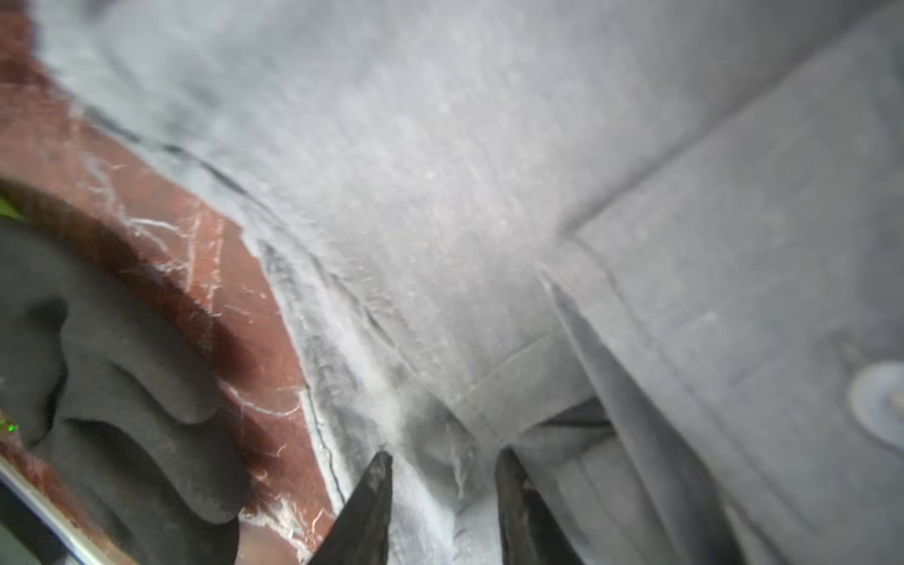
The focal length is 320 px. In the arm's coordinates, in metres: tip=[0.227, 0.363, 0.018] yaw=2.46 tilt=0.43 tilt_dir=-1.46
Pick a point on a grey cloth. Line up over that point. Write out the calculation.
Grey cloth: pixel (660, 146)
Spot straight below the gripper: (436, 466)
Offset right in the picture: about 0.046 m
Offset up in the picture: about 0.080 m
Picture right, in the arm's axes = (cos(yaw), sin(yaw)) = (cos(2.46), sin(2.46)) = (-0.777, 0.630)
Picture up, in the arm's axes = (-sin(yaw), cos(yaw)) = (-0.630, -0.777)
Move = offset right * picture right + offset up * picture up = 0.046 * (-0.777, 0.630) + 0.080 * (-0.630, -0.777) = (-0.086, -0.033) m
Goal = tip + move = (0.227, 0.363) + (-0.086, -0.033) = (0.141, 0.330) m
Distance to move = sqrt((-0.086)^2 + (-0.033)^2) = 0.092 m
Lined up before moving (within 0.02 m)? 0.092 >= 0.02, so no
